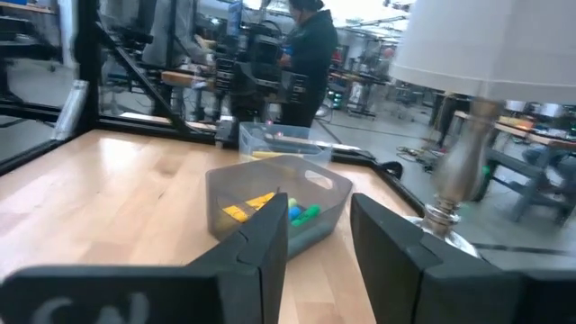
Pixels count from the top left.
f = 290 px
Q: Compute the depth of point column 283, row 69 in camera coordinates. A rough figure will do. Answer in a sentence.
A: From where the picture was taken, point column 283, row 69 is about 58 cm away.
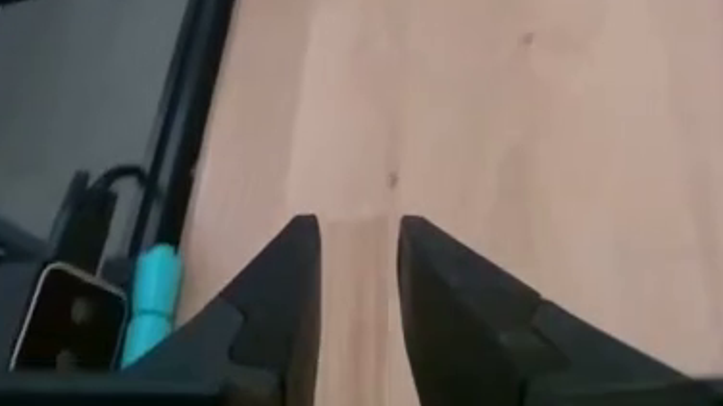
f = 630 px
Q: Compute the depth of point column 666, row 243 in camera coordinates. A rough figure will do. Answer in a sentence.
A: From where the picture was taken, point column 666, row 243 is about 20 cm away.
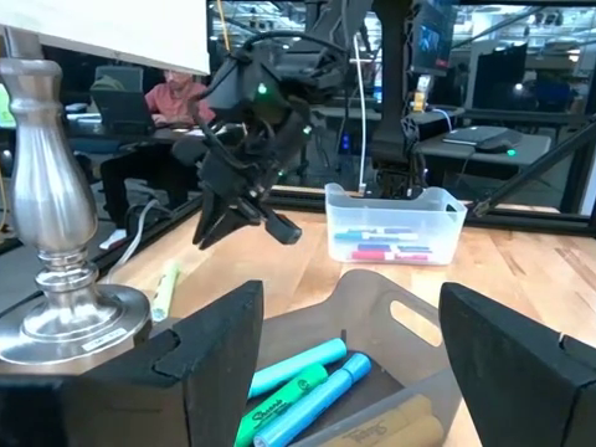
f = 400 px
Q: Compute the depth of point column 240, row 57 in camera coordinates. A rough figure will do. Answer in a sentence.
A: From where the picture was taken, point column 240, row 57 is about 42 cm away.
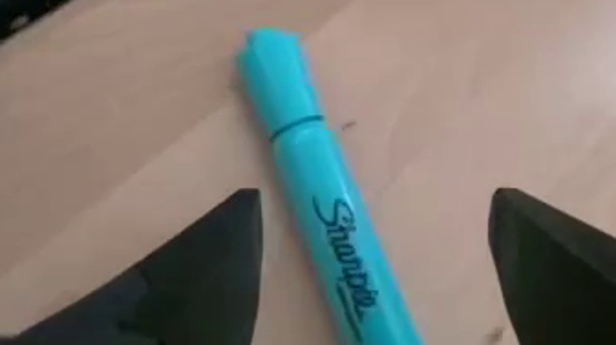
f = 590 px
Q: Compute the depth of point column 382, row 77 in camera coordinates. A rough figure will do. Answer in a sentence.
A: From where the picture was taken, point column 382, row 77 is about 18 cm away.
